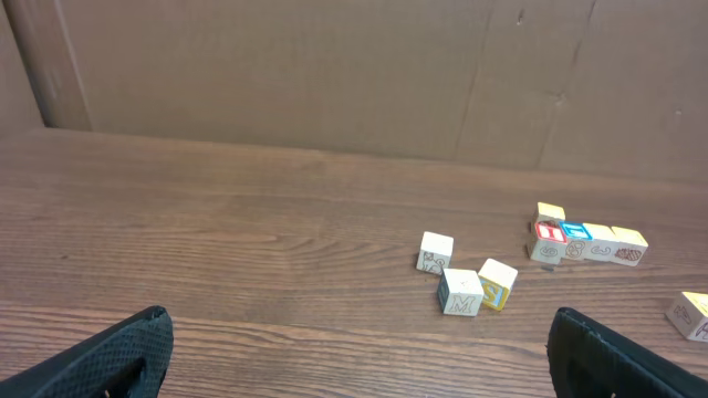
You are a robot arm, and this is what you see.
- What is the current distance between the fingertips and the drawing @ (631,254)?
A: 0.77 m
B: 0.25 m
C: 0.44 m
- C: 0.44 m
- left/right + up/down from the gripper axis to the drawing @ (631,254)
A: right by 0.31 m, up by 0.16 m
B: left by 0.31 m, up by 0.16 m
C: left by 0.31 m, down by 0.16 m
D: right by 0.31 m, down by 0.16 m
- D: right by 0.31 m, down by 0.16 m
